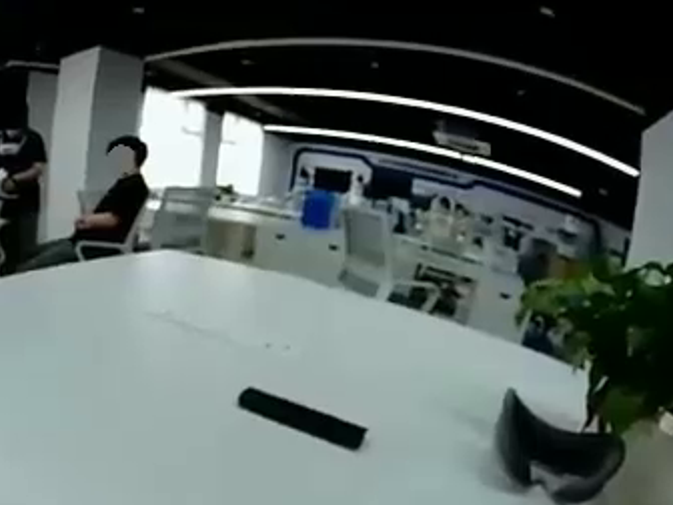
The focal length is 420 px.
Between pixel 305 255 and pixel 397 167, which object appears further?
pixel 397 167

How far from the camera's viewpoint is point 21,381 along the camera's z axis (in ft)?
1.203

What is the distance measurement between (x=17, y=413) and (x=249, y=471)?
248 mm

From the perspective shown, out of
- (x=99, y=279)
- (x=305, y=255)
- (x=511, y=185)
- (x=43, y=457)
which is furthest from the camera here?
(x=511, y=185)

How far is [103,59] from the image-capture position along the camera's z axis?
336.2 centimetres

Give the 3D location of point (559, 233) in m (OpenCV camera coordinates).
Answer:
(3.274, -0.492, 5.603)

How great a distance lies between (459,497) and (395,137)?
598.2 centimetres

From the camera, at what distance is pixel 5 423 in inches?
11.26

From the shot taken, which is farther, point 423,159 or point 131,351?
point 423,159

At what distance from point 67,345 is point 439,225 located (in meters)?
5.101

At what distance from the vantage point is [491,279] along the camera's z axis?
8.531 feet

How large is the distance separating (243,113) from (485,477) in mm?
6195

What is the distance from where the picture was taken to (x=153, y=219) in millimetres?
2565

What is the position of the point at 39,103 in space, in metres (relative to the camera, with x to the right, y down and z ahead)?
(-2.885, -1.831, 3.499)

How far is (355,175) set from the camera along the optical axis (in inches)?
232.45

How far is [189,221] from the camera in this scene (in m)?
2.811

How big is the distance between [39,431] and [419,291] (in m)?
2.197

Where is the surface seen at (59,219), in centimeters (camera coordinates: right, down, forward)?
(-254.9, -46.0, 340.3)

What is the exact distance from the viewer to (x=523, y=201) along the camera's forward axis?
18.851 ft

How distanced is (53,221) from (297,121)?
3.811m

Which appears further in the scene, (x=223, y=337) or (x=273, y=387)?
(x=223, y=337)

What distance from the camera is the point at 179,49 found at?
12.589 ft

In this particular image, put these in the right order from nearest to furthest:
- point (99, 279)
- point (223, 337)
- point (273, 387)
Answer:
point (273, 387), point (223, 337), point (99, 279)
